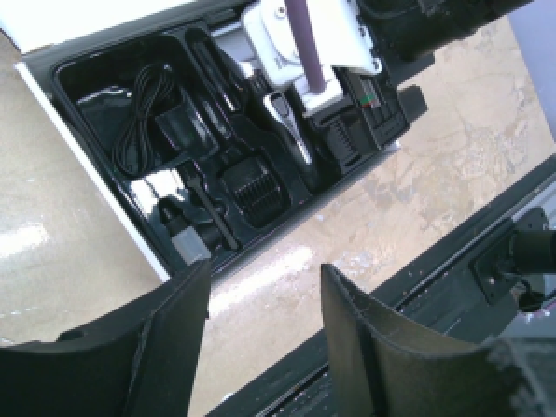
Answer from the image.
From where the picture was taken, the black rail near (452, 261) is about 46.4 cm away.
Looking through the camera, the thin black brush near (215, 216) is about 27.8 cm away.
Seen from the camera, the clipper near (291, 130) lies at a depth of 32.2 cm.
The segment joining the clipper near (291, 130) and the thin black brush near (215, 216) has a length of 11.1 cm.
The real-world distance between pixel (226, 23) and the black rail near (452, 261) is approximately 40.5 cm.
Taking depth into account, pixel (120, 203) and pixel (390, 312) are 21.5 cm apart.
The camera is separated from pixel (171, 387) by 9.4 cm.
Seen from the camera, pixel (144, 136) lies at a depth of 29.0 cm.
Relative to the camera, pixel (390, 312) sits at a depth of 9.1 cm.
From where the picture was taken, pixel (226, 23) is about 31.8 cm away.
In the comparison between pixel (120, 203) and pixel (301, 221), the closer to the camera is pixel (120, 203).
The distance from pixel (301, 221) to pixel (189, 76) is 16.2 cm.
